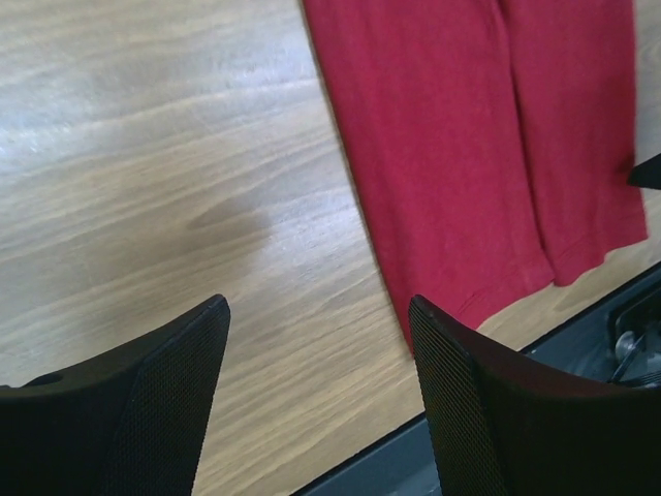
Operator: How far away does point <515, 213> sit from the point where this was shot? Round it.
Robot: about 28 cm
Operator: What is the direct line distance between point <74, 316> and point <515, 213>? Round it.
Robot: about 27 cm
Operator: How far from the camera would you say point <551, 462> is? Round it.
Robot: about 6 cm
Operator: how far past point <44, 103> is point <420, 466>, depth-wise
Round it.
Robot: about 14 cm
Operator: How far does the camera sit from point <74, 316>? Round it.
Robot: about 18 cm
